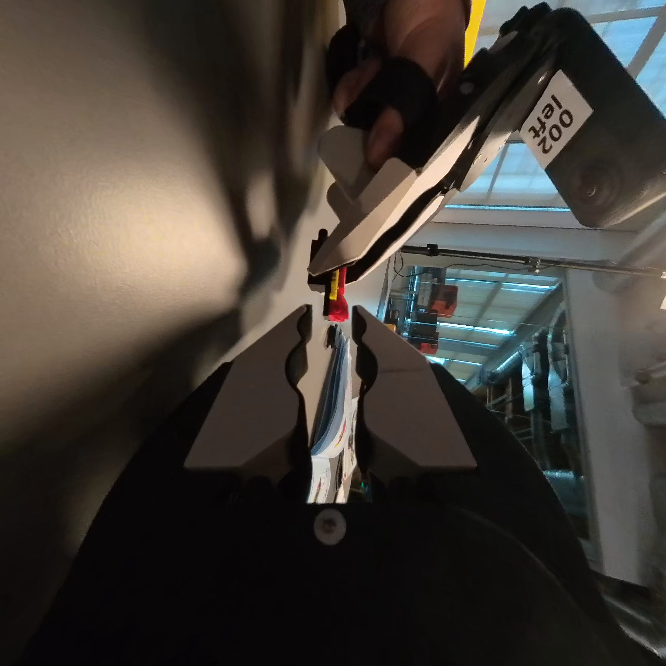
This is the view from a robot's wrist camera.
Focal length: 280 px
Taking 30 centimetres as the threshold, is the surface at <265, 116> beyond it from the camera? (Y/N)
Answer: N
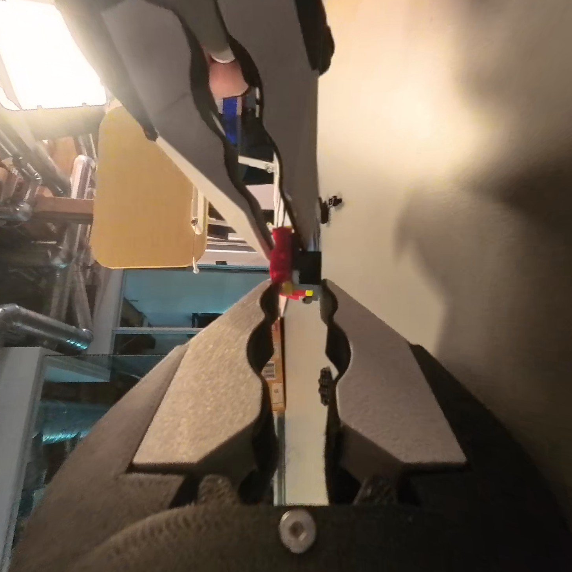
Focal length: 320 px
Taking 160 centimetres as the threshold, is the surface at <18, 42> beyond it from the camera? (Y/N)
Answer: N
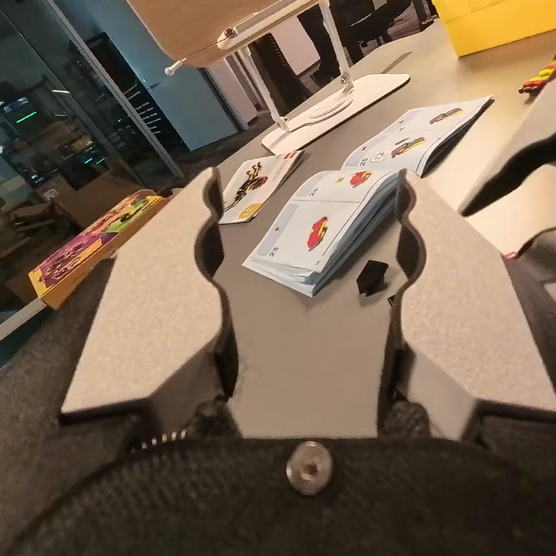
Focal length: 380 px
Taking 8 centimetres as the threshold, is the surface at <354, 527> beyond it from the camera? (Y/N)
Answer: N
